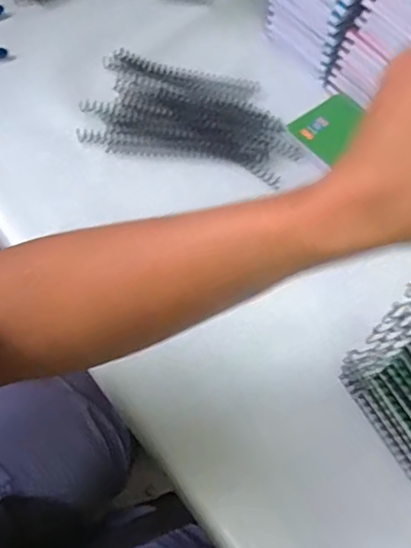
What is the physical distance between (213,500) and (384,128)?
0.943 ft

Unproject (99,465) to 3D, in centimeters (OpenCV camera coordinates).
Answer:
(-10.5, 18.6, 52.6)

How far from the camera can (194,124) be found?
512 millimetres

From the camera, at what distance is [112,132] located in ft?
1.64

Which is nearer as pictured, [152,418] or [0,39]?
[152,418]

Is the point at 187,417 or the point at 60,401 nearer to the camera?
the point at 187,417

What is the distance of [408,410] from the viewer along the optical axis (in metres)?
0.36

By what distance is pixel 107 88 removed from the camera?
1.706 feet

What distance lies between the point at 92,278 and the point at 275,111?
0.34m

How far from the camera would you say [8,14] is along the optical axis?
21.47 inches

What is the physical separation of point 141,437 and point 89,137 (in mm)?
278

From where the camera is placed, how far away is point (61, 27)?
55.4 centimetres

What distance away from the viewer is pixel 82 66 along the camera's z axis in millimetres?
527

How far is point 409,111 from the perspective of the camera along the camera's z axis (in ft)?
0.71

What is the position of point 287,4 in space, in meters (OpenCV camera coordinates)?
(0.083, -0.275, 0.537)

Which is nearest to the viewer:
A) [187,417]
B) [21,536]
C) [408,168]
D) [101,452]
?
[408,168]

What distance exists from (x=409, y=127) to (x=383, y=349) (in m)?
0.19

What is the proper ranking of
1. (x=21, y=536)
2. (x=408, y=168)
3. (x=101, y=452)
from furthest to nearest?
(x=101, y=452), (x=21, y=536), (x=408, y=168)

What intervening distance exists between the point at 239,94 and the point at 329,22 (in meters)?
0.10

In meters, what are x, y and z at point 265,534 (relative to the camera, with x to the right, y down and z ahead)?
(0.040, 0.178, 0.383)

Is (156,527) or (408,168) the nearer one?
(408,168)

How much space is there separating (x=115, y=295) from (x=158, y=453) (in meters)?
0.17

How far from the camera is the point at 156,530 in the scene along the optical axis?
1.774 feet
